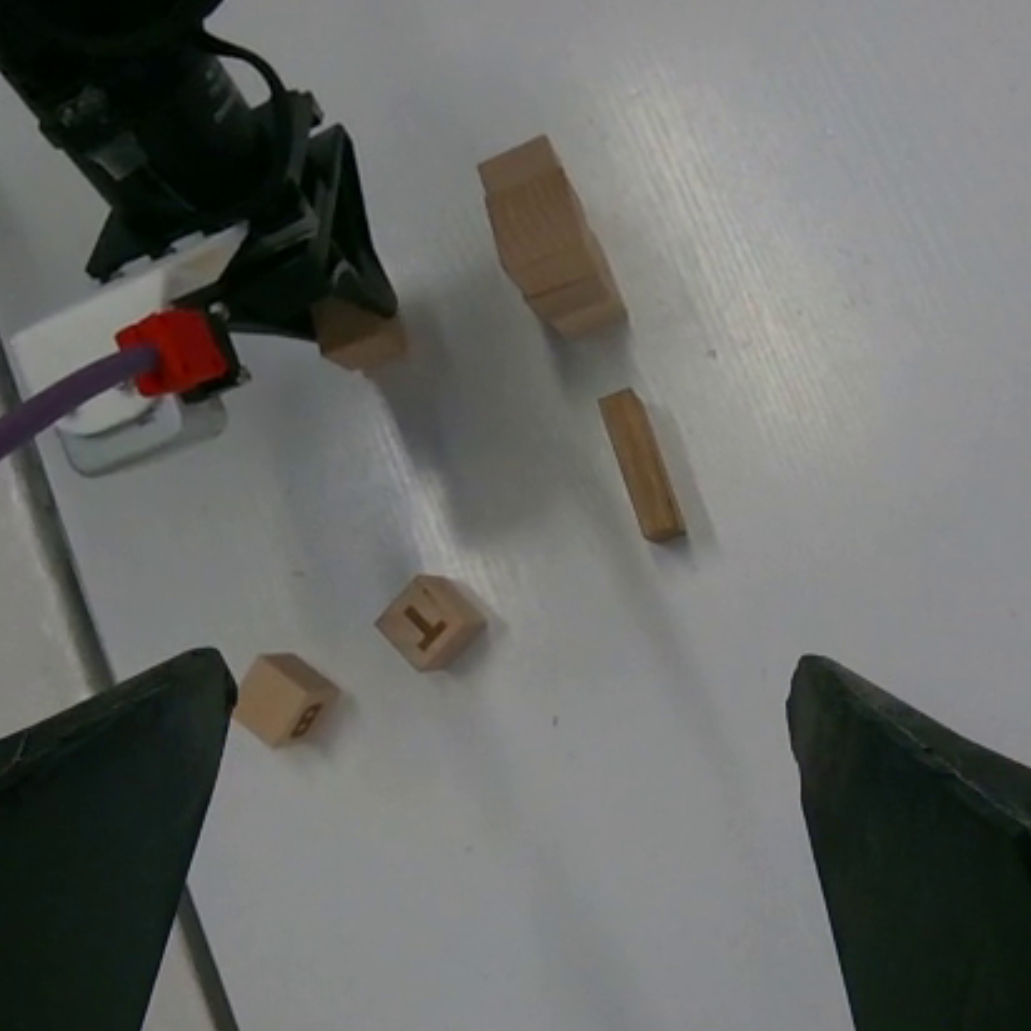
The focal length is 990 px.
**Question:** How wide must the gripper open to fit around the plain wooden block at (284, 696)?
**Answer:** 1.4 inches

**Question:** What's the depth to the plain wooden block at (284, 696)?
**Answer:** 16.6 inches

